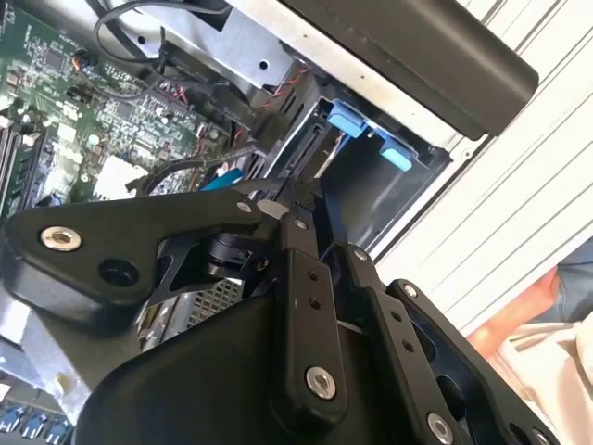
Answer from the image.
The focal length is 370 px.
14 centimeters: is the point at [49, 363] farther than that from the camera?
No.
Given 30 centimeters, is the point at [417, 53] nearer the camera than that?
Yes.
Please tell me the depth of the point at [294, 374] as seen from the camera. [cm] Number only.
6
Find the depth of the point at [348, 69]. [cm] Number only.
15
